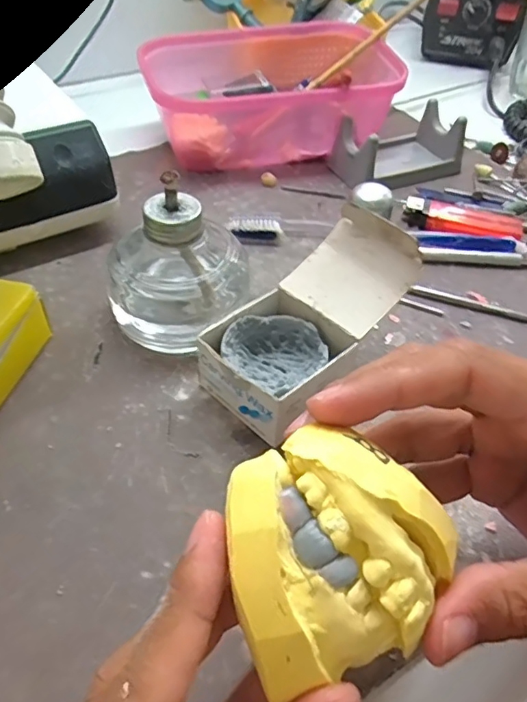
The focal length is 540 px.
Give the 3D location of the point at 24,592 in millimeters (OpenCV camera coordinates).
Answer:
(-90, 91, 204)

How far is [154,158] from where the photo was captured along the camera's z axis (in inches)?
16.86

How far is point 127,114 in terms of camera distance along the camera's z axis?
1.747ft

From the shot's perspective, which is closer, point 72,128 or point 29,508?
point 29,508

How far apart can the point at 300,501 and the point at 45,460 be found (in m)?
0.153

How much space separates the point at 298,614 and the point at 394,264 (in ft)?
0.609

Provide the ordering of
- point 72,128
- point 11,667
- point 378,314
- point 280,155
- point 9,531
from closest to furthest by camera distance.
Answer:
point 11,667 → point 9,531 → point 378,314 → point 72,128 → point 280,155

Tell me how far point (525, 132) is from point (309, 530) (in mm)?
466

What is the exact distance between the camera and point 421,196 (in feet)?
1.301

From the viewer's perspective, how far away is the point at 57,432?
0.254 meters

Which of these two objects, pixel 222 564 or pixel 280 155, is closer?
pixel 222 564

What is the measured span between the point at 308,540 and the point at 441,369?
5.8cm

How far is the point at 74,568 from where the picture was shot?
0.691ft

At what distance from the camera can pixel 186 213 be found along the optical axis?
262 millimetres

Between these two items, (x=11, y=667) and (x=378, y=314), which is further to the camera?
(x=378, y=314)

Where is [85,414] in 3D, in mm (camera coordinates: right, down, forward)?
(-86, 30, 262)

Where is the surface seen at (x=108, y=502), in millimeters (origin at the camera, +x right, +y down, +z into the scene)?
(-65, 64, 230)

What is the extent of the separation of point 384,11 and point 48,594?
2.445ft

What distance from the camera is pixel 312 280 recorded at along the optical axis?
10.76 inches

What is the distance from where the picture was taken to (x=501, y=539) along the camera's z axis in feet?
0.741

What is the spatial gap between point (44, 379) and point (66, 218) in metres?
0.109

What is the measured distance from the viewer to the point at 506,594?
139 millimetres

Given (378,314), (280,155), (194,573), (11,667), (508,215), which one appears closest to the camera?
(194,573)
